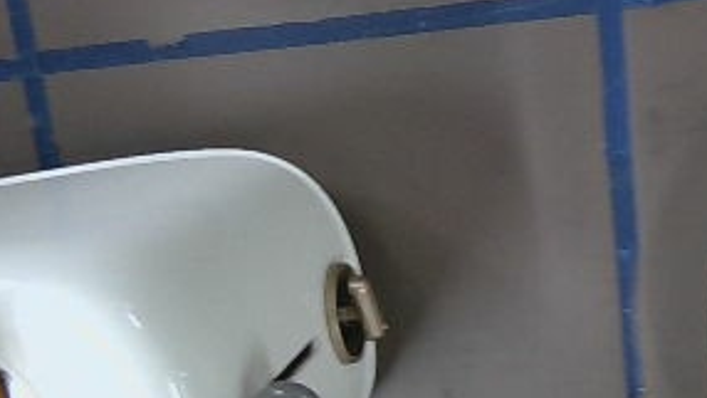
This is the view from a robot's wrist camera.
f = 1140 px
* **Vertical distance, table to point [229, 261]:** 0.105 m
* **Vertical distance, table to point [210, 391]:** 0.148 m
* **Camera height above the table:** 0.446 m
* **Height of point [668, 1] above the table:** 0.000 m
